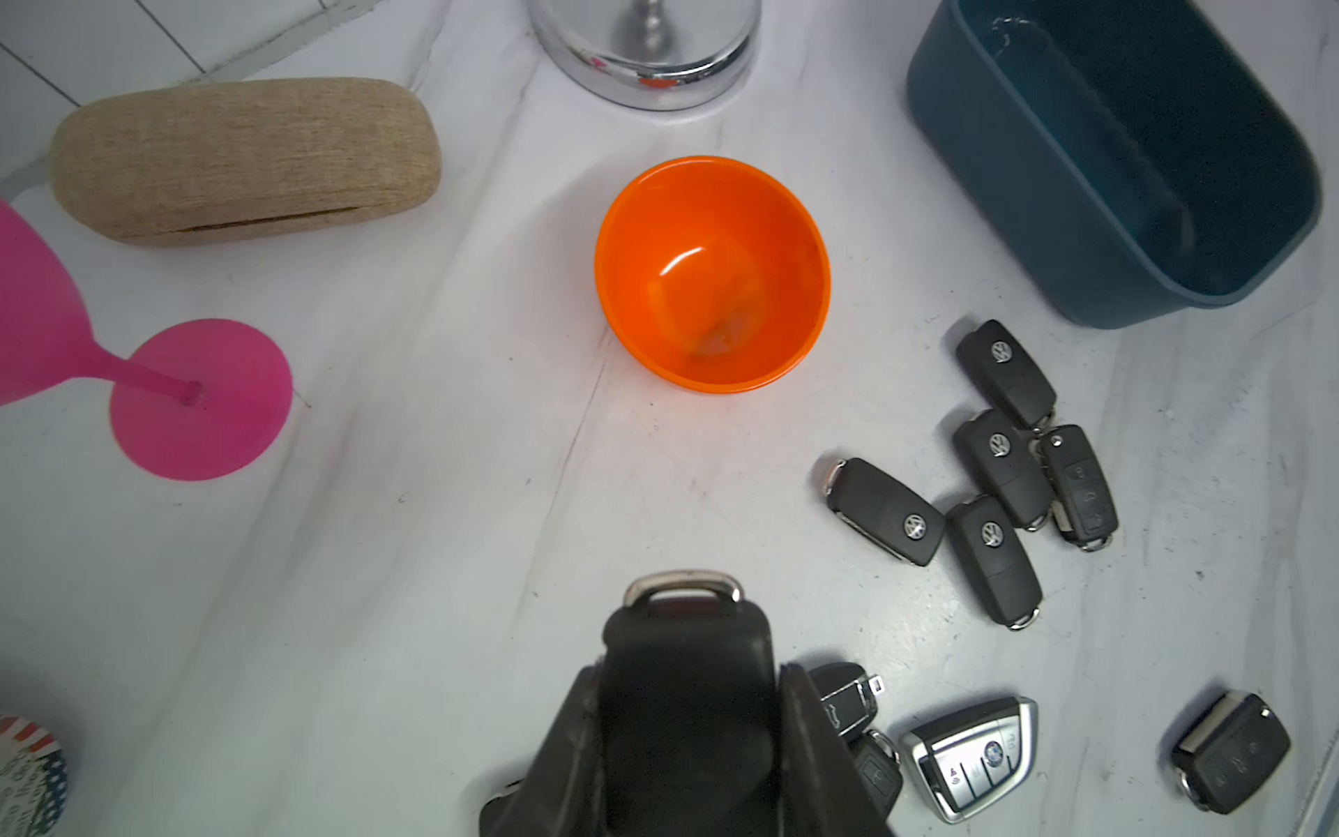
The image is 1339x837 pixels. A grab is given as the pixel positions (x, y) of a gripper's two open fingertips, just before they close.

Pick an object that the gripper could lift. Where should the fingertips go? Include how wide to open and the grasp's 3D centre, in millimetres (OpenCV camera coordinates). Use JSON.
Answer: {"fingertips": [[854, 557], [896, 467]], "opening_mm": 55, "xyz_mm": [104, 48, 261]}

